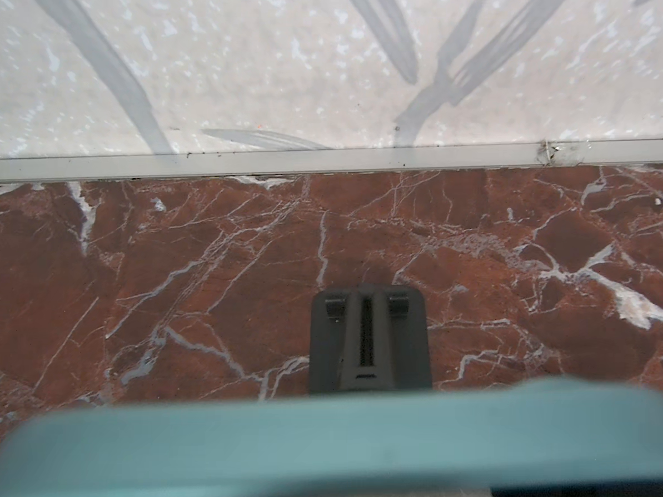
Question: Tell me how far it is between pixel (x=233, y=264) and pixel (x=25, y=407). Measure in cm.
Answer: 14 cm

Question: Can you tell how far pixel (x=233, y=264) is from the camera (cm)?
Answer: 26 cm

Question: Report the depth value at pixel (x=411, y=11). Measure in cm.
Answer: 22 cm

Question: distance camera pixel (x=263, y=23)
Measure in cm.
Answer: 23 cm

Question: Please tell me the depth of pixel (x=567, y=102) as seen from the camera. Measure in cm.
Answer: 26 cm

